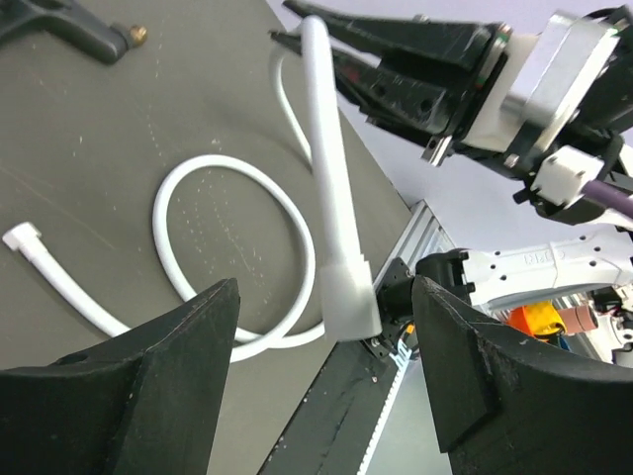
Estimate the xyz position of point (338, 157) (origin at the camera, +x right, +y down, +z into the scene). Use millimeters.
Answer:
(8, -35, 170)

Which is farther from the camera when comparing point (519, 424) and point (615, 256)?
point (615, 256)

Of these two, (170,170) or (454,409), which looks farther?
(170,170)

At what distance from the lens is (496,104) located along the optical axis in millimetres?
206

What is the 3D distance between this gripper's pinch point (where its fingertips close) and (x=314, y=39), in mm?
133

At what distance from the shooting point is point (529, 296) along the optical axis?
0.781m

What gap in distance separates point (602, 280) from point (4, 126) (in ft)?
2.147

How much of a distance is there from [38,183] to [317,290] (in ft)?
1.120

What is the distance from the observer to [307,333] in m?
0.485

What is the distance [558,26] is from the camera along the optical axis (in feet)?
0.531

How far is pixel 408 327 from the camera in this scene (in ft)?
2.147

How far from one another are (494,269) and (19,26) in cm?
57.8

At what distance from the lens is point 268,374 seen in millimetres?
443

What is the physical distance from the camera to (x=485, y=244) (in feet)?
2.828

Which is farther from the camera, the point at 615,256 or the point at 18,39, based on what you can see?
the point at 615,256

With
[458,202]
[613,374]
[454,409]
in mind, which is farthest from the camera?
[458,202]

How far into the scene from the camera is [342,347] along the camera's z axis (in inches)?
21.00

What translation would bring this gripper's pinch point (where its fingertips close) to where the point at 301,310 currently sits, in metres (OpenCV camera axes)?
(-0.026, 0.070, 0.328)

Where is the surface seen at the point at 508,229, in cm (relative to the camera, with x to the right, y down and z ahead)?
(39.8, -1.9, 81.6)

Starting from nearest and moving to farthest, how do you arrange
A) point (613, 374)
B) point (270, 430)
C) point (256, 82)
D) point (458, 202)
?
point (613, 374), point (270, 430), point (256, 82), point (458, 202)

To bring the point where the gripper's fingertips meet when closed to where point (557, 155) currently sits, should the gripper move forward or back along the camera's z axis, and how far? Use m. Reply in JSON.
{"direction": "forward", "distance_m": 0.022}

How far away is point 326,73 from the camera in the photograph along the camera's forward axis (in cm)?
18.8

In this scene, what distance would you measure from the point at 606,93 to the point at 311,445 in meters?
0.431

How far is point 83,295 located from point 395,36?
0.316 metres

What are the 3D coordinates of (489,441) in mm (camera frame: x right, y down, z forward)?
(35, 43, 80)

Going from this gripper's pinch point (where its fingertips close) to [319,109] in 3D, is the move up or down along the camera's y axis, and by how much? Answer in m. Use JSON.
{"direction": "up", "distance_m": 0.078}

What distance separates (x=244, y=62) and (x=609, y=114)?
51.6 cm
